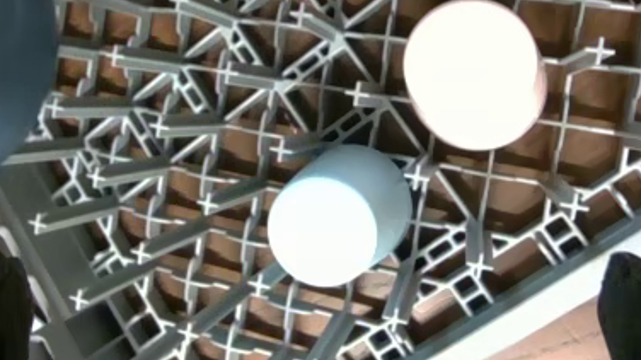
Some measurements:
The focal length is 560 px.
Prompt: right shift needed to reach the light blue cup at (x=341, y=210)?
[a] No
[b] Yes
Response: b

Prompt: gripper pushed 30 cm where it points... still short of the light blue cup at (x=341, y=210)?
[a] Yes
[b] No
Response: b

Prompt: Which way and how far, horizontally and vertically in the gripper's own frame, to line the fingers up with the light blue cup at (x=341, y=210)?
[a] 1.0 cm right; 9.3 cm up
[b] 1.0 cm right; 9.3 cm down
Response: b

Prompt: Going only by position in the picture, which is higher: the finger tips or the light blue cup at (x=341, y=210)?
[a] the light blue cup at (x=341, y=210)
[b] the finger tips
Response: a

